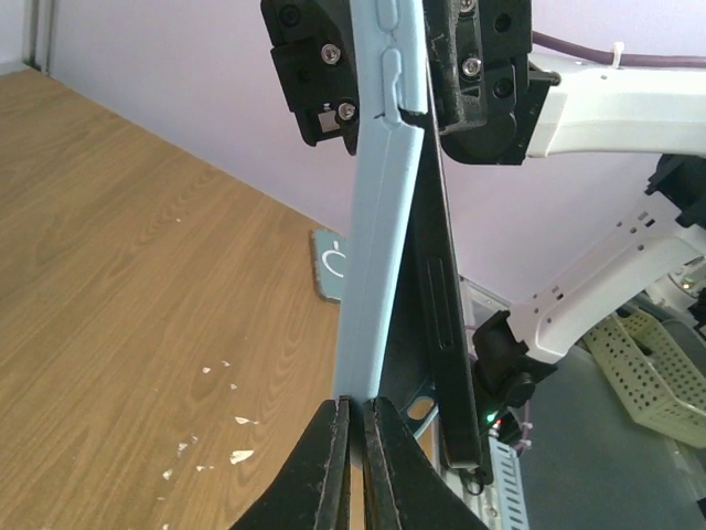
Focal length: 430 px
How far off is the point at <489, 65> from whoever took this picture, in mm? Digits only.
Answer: 175
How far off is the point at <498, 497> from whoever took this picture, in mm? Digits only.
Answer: 496
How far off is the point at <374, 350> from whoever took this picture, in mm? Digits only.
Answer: 90
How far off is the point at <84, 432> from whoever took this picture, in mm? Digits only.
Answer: 339
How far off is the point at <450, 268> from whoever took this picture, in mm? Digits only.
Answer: 87
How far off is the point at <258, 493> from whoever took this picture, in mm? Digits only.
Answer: 373
